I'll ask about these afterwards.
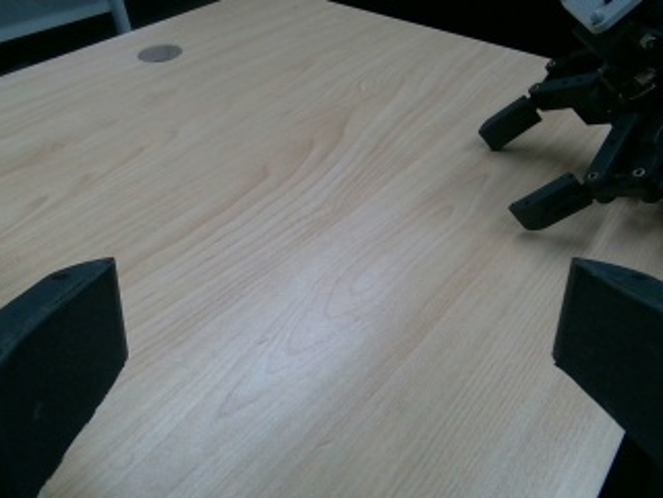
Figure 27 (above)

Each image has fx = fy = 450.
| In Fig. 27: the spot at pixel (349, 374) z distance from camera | 223 mm. |
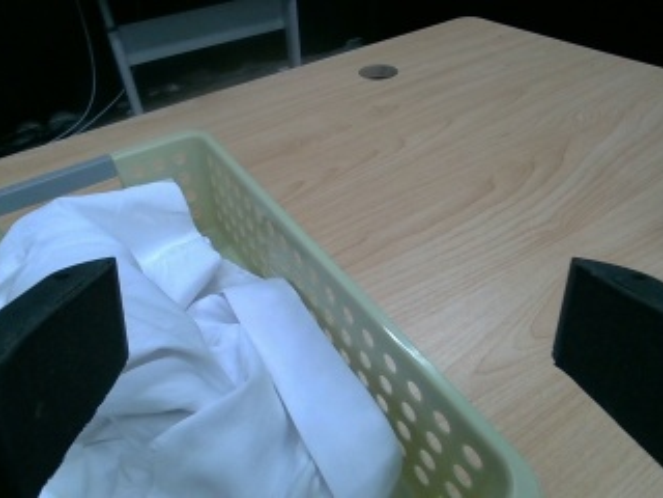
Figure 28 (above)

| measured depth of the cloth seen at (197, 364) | 186 mm. |
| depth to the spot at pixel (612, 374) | 82 mm. |
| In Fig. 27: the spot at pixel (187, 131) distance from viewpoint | 375 mm. |
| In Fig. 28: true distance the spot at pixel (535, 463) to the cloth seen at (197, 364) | 169 mm. |
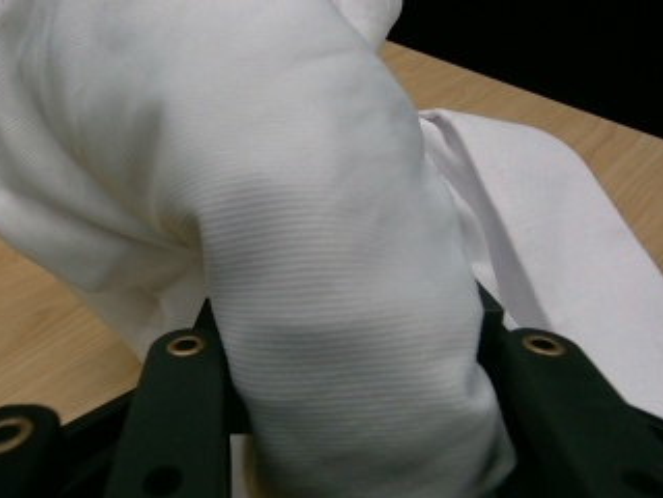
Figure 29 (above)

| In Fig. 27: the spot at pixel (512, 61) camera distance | 483 mm. |
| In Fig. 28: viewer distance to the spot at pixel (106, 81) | 1774 mm. |
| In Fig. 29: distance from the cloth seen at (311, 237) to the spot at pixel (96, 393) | 188 mm. |
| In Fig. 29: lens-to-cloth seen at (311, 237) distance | 65 mm. |
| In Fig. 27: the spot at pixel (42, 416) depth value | 62 mm. |
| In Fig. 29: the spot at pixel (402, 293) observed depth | 67 mm. |
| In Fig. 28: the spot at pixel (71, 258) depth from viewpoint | 218 mm. |
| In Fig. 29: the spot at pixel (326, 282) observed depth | 65 mm. |
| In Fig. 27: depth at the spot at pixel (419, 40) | 520 mm. |
